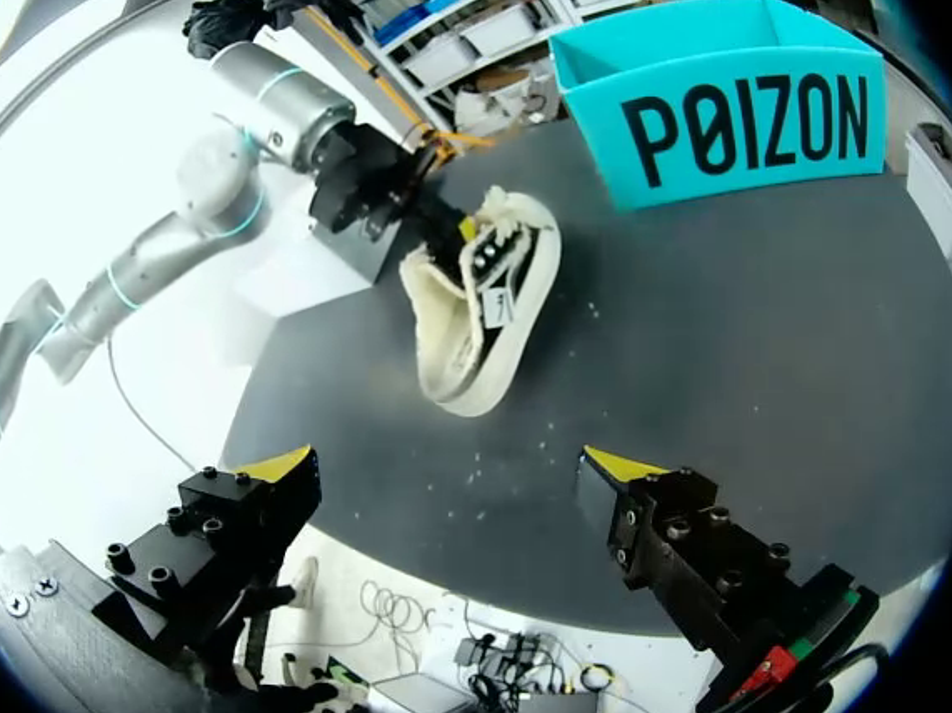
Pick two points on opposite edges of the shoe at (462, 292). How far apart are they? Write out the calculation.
Physical span ~ 14.2 cm
Edges: (399, 265), (535, 323)
Span in the image = sqrt((535 - 399)**2 + (323 - 265)**2) = 148 px
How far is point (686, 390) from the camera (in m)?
0.220
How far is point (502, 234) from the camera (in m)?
0.320
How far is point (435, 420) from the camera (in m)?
0.351
